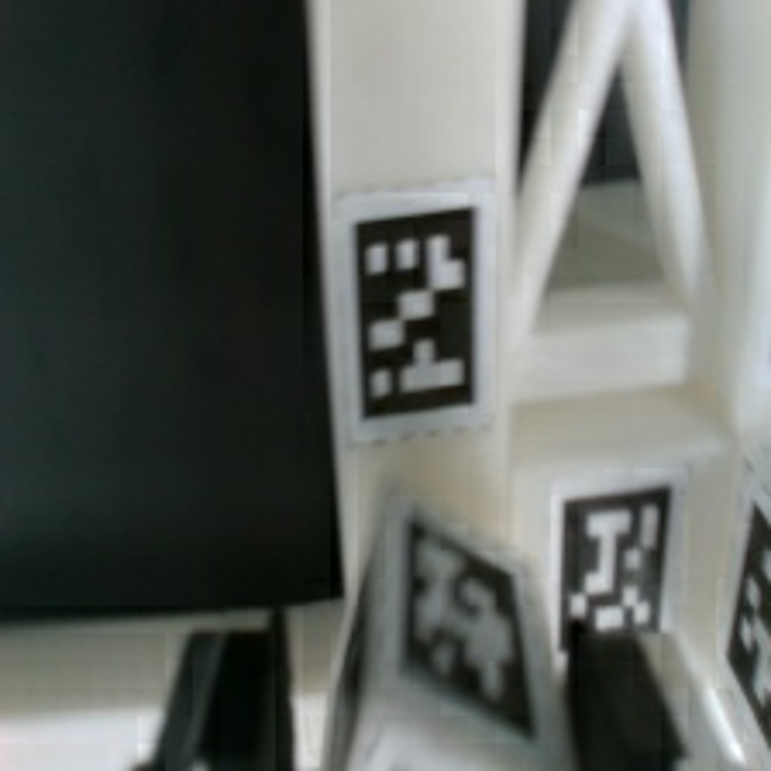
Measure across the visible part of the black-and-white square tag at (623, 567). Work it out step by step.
Real size ≈ 1.8 cm
Edges: (564, 566), (663, 569)
Size in the image = √((663 - 564)² + (569 - 566)²) = 99 px
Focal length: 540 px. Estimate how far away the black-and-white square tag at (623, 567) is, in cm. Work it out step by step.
Depth = focal length × real size / size in the image = 540 × 1.8 / 99 = 9.8 cm
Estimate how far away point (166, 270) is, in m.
0.19
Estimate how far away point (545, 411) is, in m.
0.10
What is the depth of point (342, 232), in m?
0.08
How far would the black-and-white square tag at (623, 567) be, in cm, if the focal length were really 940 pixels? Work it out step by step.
Depth = focal length × real size / size in the image = 940 × 1.8 / 99 = 17.1 cm
